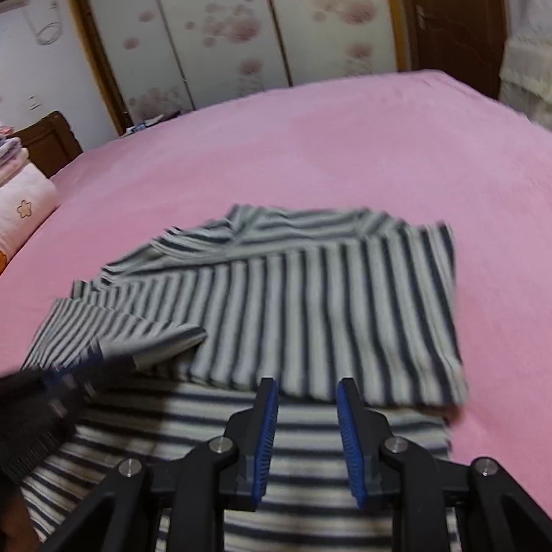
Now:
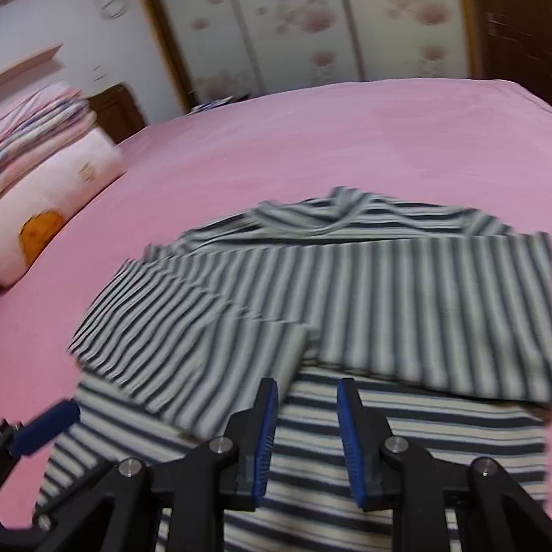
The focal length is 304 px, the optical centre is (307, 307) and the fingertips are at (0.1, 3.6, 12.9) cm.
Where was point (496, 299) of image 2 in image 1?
[386, 301]
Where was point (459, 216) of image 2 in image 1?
[354, 219]
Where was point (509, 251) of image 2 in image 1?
[403, 248]
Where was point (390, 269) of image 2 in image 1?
[278, 282]
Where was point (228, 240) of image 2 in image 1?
[139, 272]
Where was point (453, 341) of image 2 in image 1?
[339, 349]
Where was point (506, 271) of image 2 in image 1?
[398, 270]
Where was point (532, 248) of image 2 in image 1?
[430, 243]
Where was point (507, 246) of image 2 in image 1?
[401, 244]
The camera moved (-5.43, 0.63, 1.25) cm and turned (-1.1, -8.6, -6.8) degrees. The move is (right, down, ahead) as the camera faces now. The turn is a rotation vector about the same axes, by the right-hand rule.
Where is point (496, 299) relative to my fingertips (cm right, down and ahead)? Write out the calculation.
Match in image 1: (386, 301)
Lens distortion: too large to triangulate
Depth by eye: about 20.7 cm
Right of the camera: about 14.9 cm
Down from the camera: about -0.6 cm
Offset = (right, down, depth) - fingertips = (14.9, -0.6, 20.7) - (0.1, 3.6, 12.9) = (14.8, -4.2, 7.8) cm
Between the fingers? no
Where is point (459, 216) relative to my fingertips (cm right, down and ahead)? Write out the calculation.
Match in image 1: (354, 219)
Lens distortion: too large to triangulate
Depth by eye: about 27.3 cm
Right of the camera: about 15.6 cm
Down from the camera: about -9.3 cm
Offset = (right, down, depth) - fingertips = (15.6, -9.3, 27.3) - (0.1, 3.6, 12.9) = (15.5, -12.9, 14.4) cm
Between the fingers? no
